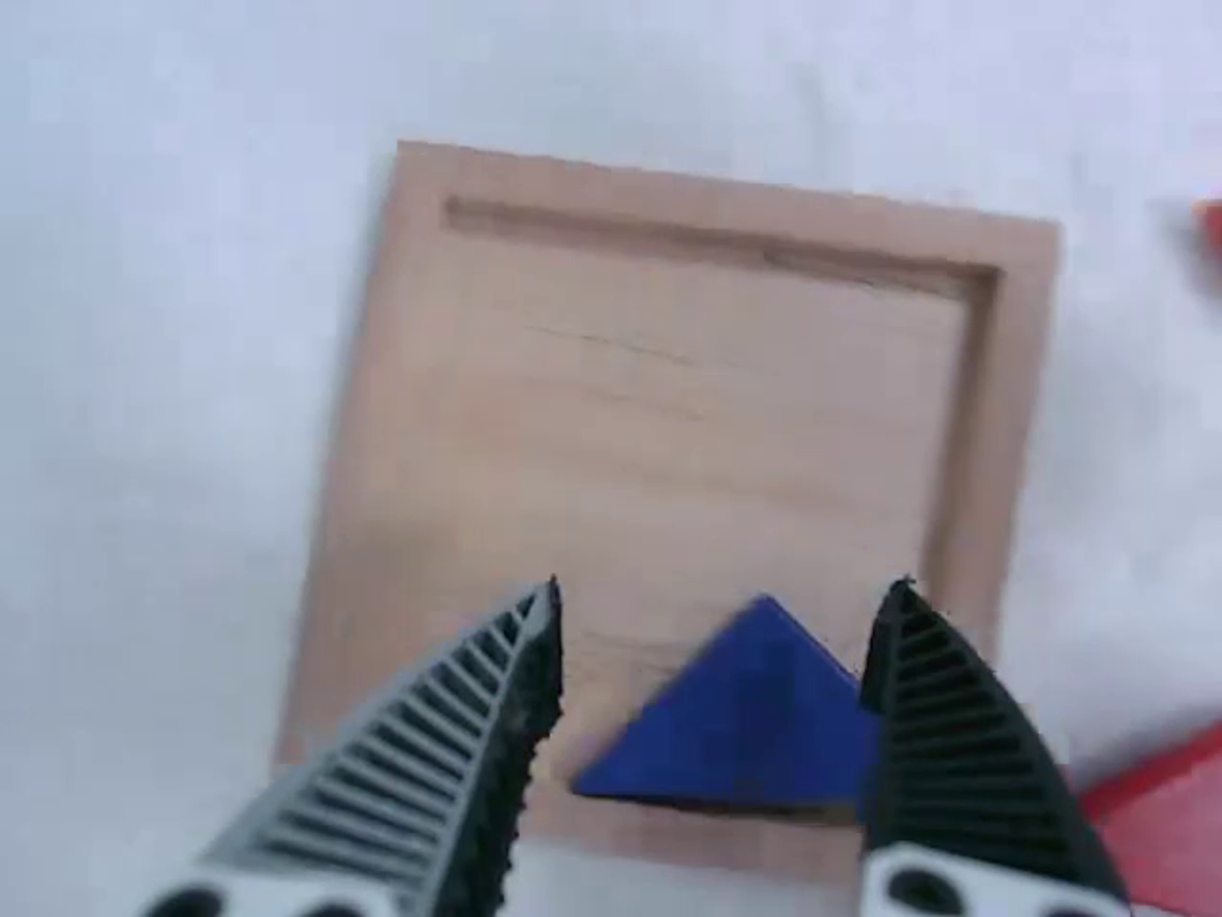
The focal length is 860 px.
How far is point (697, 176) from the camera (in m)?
0.161
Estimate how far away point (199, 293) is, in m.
0.161
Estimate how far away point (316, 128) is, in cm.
16.4
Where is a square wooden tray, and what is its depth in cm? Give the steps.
Position in the image: (726, 191)
Opposite edges: (327, 463), (1004, 581)
Apparent size = √((1004 − 327)² + (581 − 463)²) = 687 px
Physical size ≈ 12.4 cm
Distance from the camera = focal length × physical size ÷ apparent size = 860 × 12.4 ÷ 687 = 15.5 cm
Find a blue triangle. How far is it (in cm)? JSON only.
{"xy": [745, 734], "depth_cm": 15.1}
